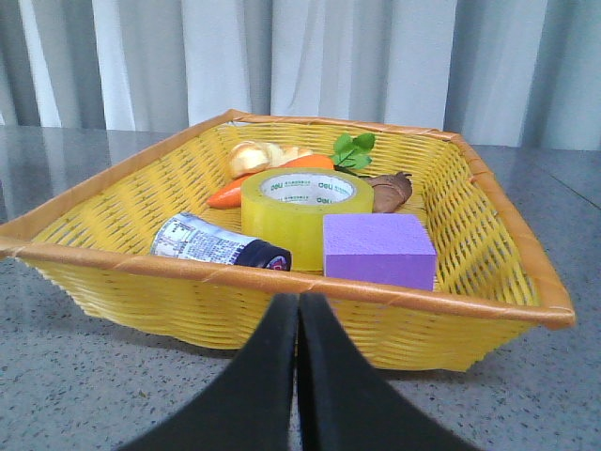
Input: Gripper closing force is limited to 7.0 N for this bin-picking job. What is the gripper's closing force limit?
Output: 7.0 N
Input: How much greater is the camera distance to the spot at (302, 158) than to the silvery can located at (218, 246) (millimeters)? Answer in JSON.
Output: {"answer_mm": 213}
Input: How far back from the lens is the basket located at (216, 305) (millimeters)? Answer in JSON.
Output: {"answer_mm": 236}
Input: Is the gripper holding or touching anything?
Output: No object is seen held; a dark bar reaches up in front of the bin, but nothing is gripped.
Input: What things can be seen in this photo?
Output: A yellow bin with a brown rim sits on a speckled surface, holding a silvery can, a purple block, a yellow-green roll, a carrot with a leafy top, a pale lumpy item and a brown item.
Input: What's the depth of the purple block located at (377, 248) in this frame (millimeters)? Answer in JSON.
Output: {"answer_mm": 258}
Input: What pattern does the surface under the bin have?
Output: Fine grey speckles
